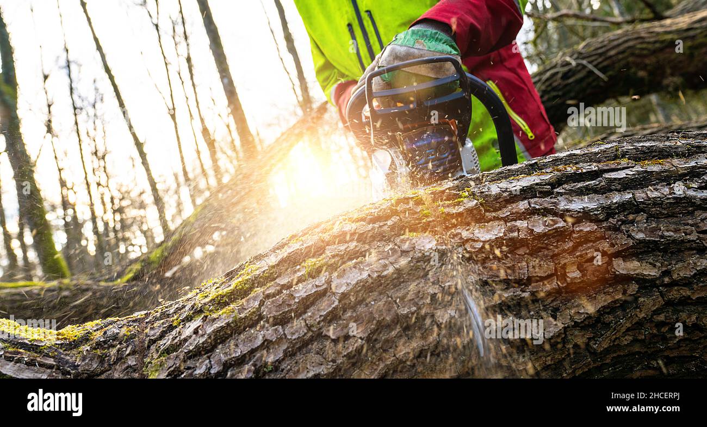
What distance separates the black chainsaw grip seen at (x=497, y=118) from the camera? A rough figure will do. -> About 67 centimetres
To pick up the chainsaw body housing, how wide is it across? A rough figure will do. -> About 25 centimetres
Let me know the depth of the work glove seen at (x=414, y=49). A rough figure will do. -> About 62 centimetres
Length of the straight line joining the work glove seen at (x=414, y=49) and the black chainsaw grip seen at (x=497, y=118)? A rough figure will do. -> About 18 centimetres
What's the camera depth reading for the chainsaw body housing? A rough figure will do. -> About 62 centimetres
